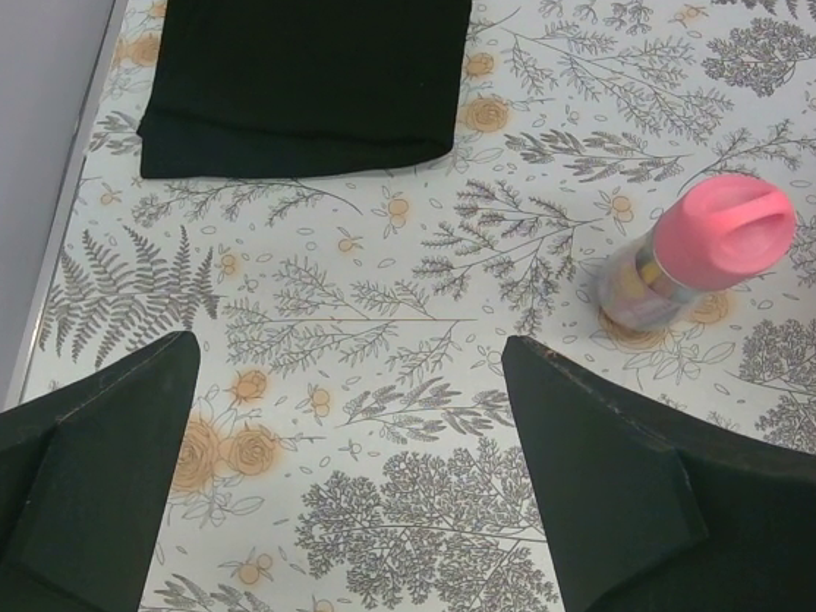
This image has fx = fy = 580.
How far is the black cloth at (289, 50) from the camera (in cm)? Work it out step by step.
Physical size ≈ 21.8 cm
Edge pixels: (160, 55), (463, 45)
Apparent size = √((463 - 160)² + (55 - 45)²) = 303 px
Depth = focal length × physical size / apparent size = 580 × 21.8 / 303 = 41.7 cm
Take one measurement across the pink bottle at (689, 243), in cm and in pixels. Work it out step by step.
Physical size ≈ 3.9 cm
Edge pixels: (670, 208), (715, 290)
Apparent size = √((715 - 670)² + (290 - 208)²) = 94 px
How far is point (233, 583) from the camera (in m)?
0.33
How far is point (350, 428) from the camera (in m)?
0.34
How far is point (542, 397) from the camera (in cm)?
12.3
